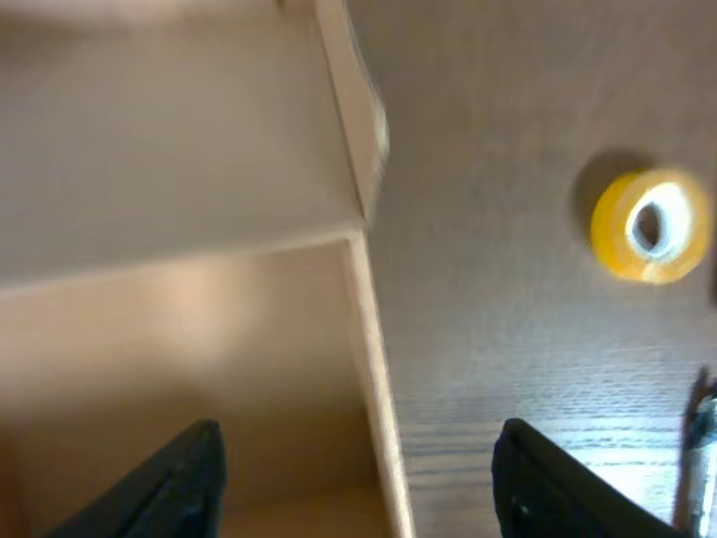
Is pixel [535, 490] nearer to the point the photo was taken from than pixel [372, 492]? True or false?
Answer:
True.
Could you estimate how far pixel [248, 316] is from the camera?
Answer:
About 247 mm.
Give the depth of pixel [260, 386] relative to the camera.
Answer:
About 250 mm.
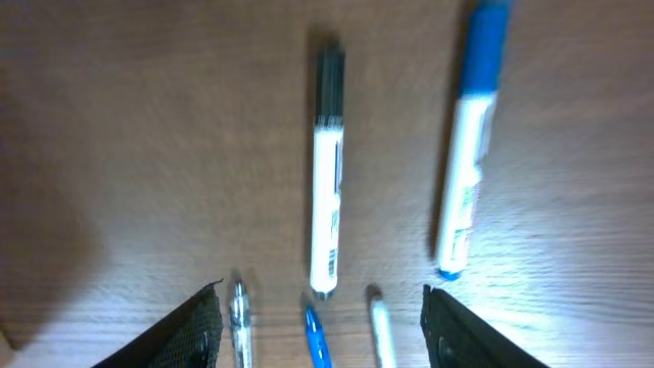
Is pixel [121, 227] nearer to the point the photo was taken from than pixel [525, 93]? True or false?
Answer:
False.
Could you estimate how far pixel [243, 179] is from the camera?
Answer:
About 199 mm.
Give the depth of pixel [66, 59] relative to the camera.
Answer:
About 184 mm.
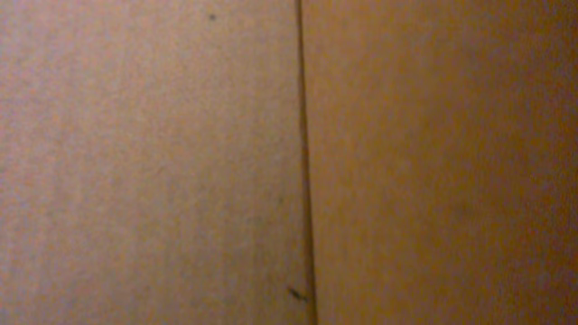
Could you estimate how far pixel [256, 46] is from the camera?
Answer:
About 50 mm.
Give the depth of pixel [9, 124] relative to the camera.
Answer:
About 34 mm.
